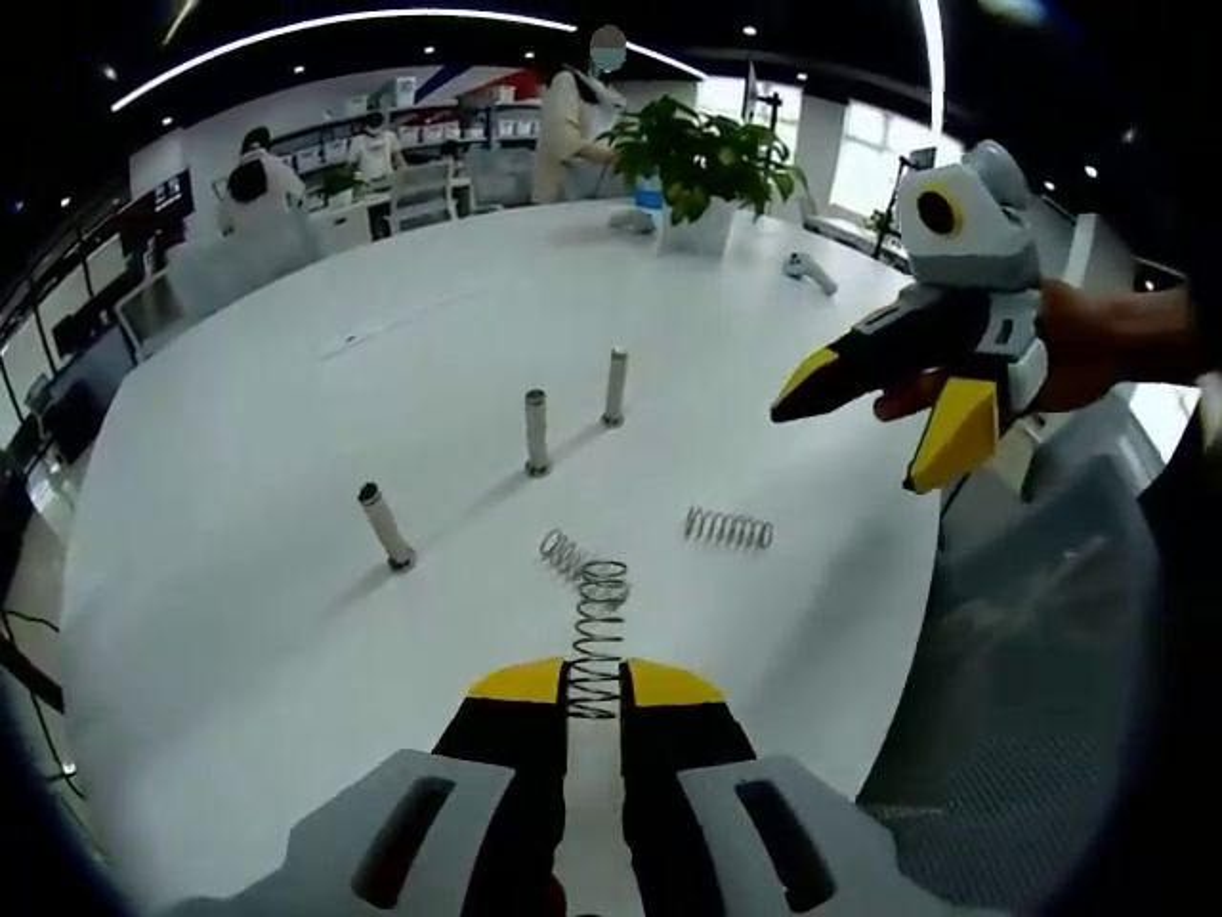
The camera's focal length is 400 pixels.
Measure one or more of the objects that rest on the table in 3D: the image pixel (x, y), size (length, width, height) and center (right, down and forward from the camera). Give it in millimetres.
silver metal cylinder: [400, 554], [12, 11, 59], [-110, 38, 177] mm
silver metal cylinder: [535, 400], [12, 6, 58], [-45, -11, 236] mm

